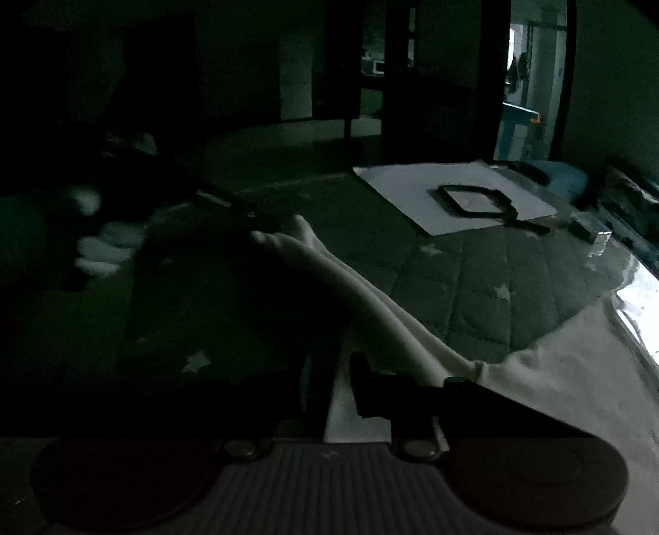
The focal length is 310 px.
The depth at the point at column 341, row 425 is 14.6 cm.
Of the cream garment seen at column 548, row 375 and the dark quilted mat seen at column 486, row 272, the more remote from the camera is the dark quilted mat.
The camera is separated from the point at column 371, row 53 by 326.3 cm.
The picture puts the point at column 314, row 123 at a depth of 360.8 cm.
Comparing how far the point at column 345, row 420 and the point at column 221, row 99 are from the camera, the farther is the point at column 221, row 99.
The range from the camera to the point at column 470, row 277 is 26.4 cm.
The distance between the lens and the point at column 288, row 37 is 278.8 cm.
